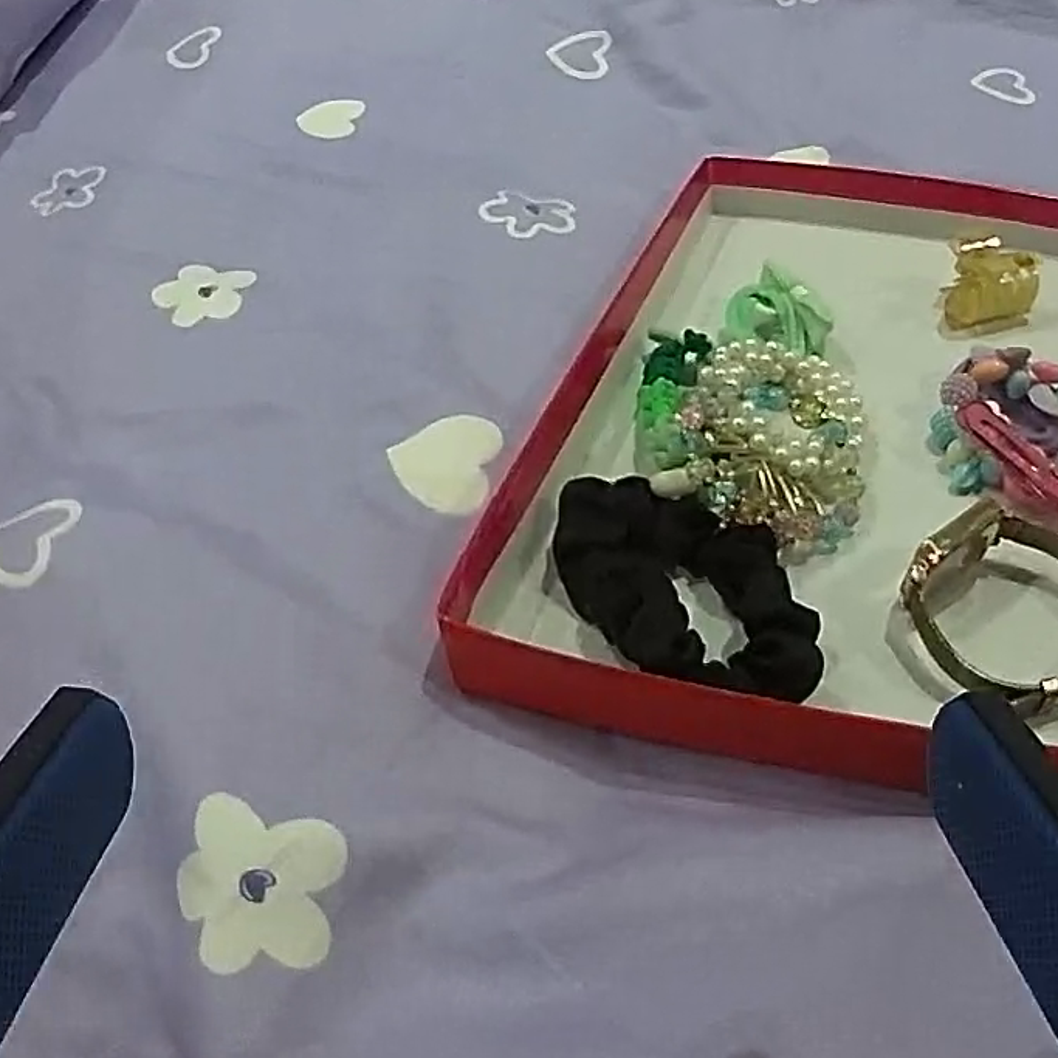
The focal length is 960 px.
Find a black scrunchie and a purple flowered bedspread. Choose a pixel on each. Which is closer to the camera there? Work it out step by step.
Black scrunchie: pixel (620, 535), depth ≈ 26.0 cm
Purple flowered bedspread: pixel (10, 81), depth ≈ 53.6 cm
Compare the depths: 26.0 < 53.6
Answer: black scrunchie
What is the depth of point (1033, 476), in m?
0.261
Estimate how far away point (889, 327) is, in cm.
35.5
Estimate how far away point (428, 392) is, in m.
0.328
